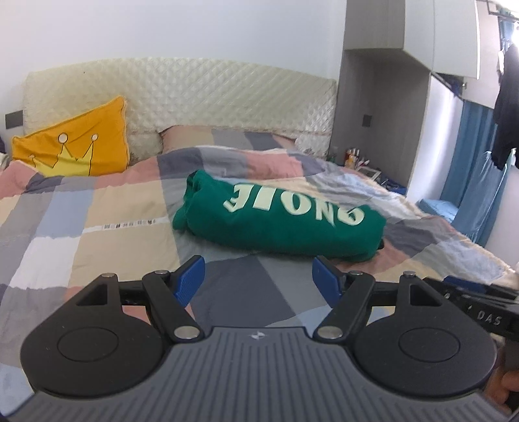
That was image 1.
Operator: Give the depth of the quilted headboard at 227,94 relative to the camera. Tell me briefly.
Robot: It's roughly 117.5 cm from the lens.
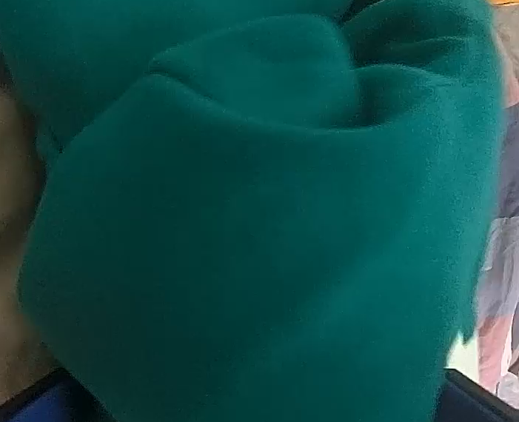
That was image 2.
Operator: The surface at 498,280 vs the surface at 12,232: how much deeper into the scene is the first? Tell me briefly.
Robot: 71.4 cm.
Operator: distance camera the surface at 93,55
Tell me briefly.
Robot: Estimated at 13.2 cm.
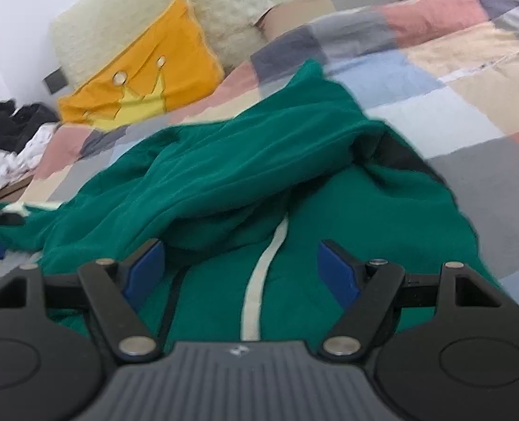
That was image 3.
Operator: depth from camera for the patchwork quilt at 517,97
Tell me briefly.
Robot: I'd estimate 35.8 cm.
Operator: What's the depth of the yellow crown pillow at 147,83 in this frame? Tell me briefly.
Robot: Maybe 93.5 cm.
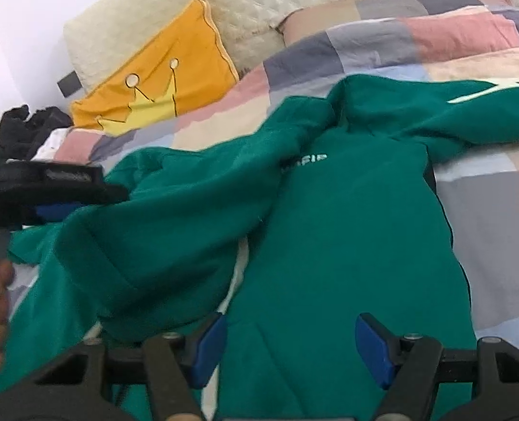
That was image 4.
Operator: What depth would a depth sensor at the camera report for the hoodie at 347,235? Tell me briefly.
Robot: Depth: 25.5 cm.
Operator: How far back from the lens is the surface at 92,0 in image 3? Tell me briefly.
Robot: Estimated at 95.4 cm.
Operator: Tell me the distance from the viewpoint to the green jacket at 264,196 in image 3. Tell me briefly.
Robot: Estimated at 32.9 cm.
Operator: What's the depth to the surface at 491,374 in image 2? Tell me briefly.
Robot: 95.6 cm or so.
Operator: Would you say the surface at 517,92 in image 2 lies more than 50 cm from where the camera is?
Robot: Yes
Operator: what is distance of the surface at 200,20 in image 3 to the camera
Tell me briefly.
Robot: I'd say 96.9 cm.
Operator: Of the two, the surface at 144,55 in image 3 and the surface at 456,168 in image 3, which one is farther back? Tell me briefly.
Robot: That's the surface at 144,55 in image 3.
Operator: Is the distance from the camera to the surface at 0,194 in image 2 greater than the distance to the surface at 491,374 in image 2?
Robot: No
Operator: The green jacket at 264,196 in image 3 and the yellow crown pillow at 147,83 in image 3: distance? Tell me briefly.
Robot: Close to 78.9 cm.
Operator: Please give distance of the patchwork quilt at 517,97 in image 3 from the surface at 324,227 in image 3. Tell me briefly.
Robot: Roughly 35.9 cm in a straight line.
